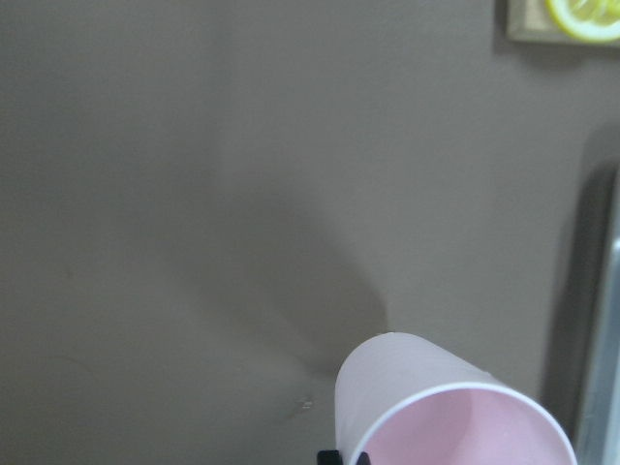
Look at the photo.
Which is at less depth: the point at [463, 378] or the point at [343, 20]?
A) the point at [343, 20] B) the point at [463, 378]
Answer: B)
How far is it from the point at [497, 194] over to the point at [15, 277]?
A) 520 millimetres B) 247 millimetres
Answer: B)
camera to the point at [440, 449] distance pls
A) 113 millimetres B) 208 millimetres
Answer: B)
